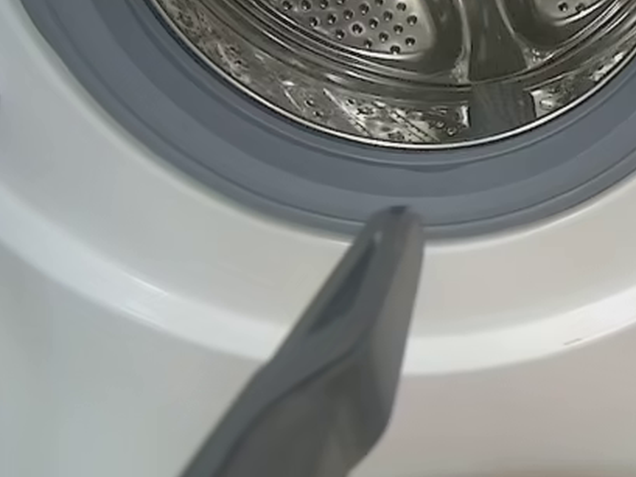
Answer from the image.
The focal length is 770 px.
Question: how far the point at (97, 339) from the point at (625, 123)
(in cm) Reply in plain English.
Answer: The real-world distance between the point at (97, 339) and the point at (625, 123) is approximately 28.5 centimetres.

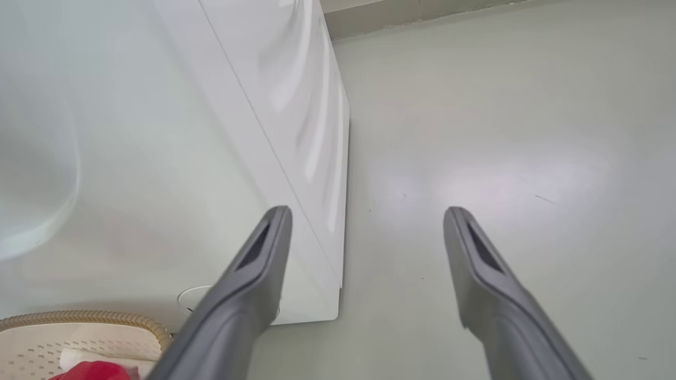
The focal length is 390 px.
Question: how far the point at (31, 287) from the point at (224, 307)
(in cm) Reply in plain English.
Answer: The real-world distance between the point at (31, 287) and the point at (224, 307) is approximately 45.1 centimetres.

